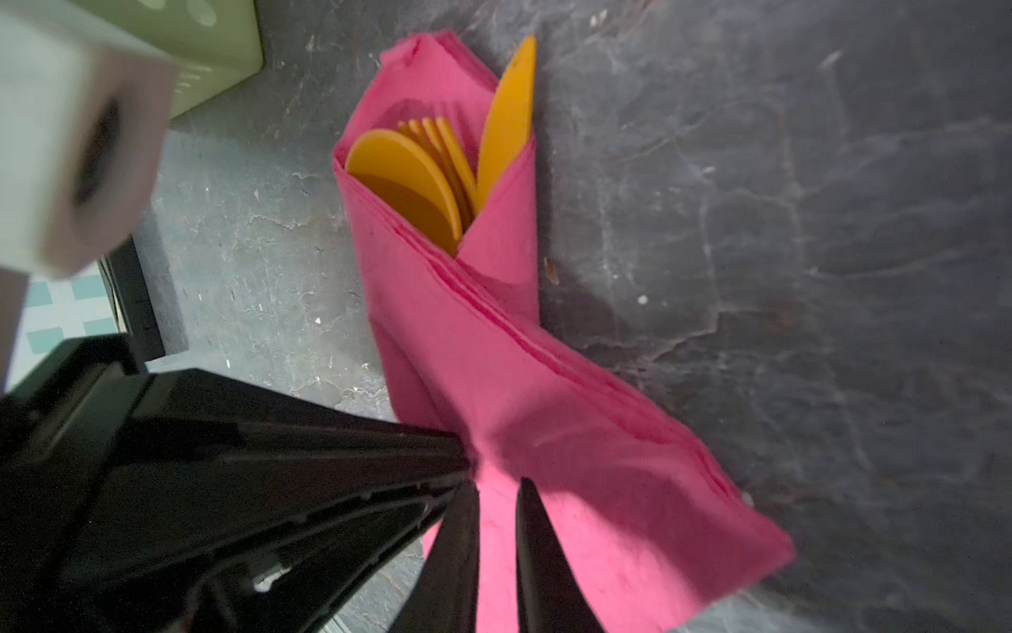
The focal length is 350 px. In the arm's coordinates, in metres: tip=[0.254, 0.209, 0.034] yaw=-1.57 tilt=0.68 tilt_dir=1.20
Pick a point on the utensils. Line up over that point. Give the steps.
Utensils: pixel (402, 175)
Going straight down, the gripper lands at: (513, 483)
Offset right in the picture: about -0.034 m
Offset up in the picture: about 0.080 m
Picture right, in the arm's axes = (cos(yaw), sin(yaw)) = (cos(-1.57), sin(-1.57)) = (0.001, -1.000)
Picture up, in the arm's axes = (-sin(yaw), cos(yaw)) = (1.000, 0.001)
Move = offset right * picture right + offset up * picture up = -0.034 * (0.001, -1.000) + 0.080 * (1.000, 0.001) = (0.080, 0.034) m
Goal = tip + move = (0.254, 0.209) + (0.080, 0.034) = (0.334, 0.243) m
Length of the move = sqrt(0.080^2 + 0.034^2) = 0.087 m
Lined up before moving (within 0.02 m)? 0.087 >= 0.02, so no
